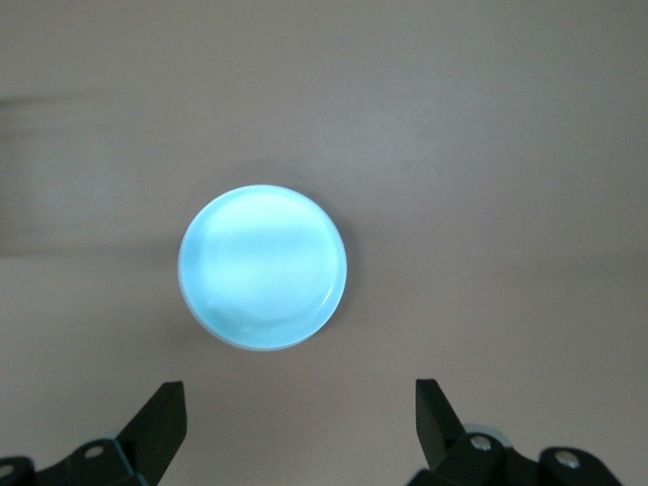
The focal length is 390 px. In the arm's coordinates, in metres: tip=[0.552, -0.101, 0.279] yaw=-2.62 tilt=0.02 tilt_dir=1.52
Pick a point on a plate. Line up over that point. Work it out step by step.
Plate: at (261, 260)
Where the gripper would land: (317, 263)
Error right in the picture ~ -0.063 m
Error up in the picture ~ 0.004 m
Picture right, in the arm's axes = (cos(yaw), sin(yaw)) = (cos(-2.62), sin(-2.62)) = (-0.867, -0.498)
Picture up, in the arm's axes = (-sin(yaw), cos(yaw)) = (0.498, -0.867)
Move = error right * picture right + error up * picture up = -0.063 * (-0.867, -0.498) + 0.004 * (0.498, -0.867) = (0.057, 0.028) m
New position = tip + move = (0.552, -0.101) + (0.057, 0.028) = (0.609, -0.073) m
Length of the move = sqrt(0.057**2 + 0.028**2) = 0.064 m
Already lined up (within 0.02 m)? 0.064 >= 0.02, so no
